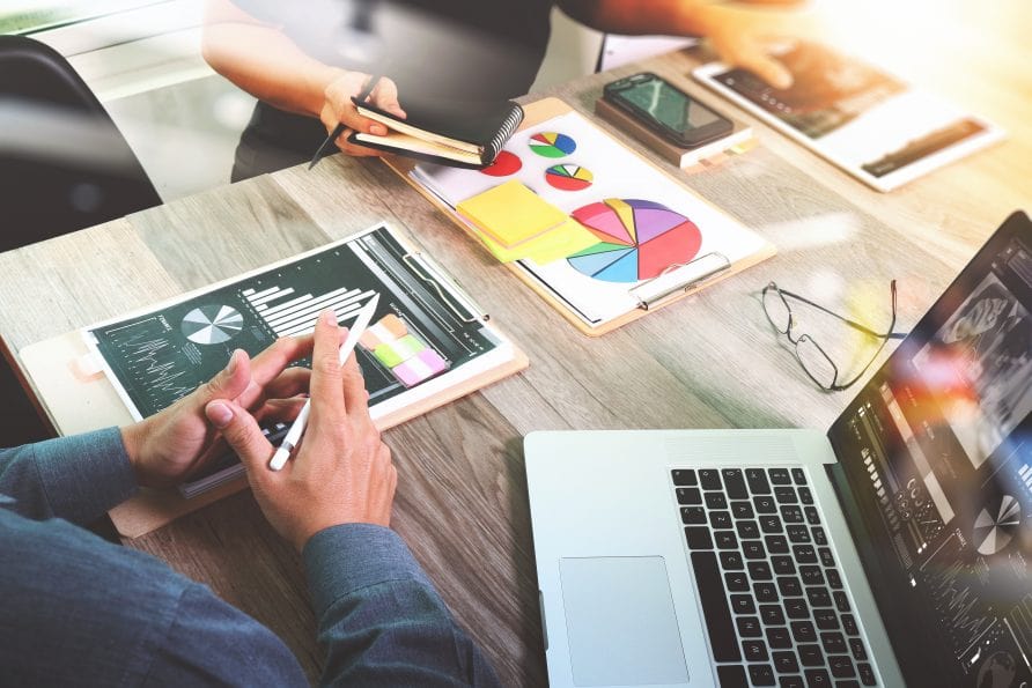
**Question:** If I'm looking through this camera, how far away is the clipboard located at (105, 406) (centimeters)? Reply in plain English.
**Answer:** From the viewpoint of this photo, the clipboard located at (105, 406) is 79.8 centimeters away.

**Question:** Let me know the length of the clipboard located at (105, 406). In centimeters, please. Reply in plain English.
**Answer:** The longest side of the clipboard located at (105, 406) is approximately 29.1 centimeters.

**Question:** Estimate the actual length of the tablet computer located at (855, 116). In centimeters, please. Reply in plain English.
**Answer:** Tip to tip, the tablet computer located at (855, 116) measures about 25.8 centimeters.

